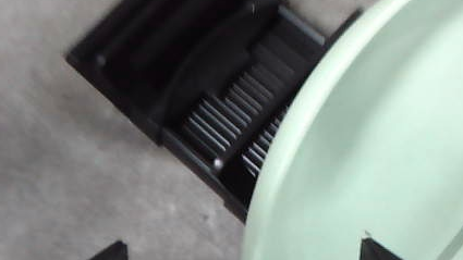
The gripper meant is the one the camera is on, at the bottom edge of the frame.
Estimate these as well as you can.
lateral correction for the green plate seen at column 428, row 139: 3.0 inches right
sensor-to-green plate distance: 8.1 inches
